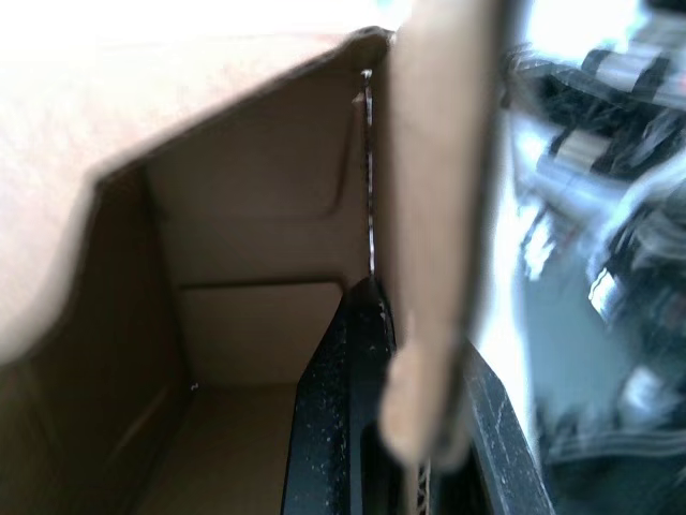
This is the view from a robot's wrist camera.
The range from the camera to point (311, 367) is 0.065m.
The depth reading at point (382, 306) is 0.076m.
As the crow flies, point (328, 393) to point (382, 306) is 0.021m.
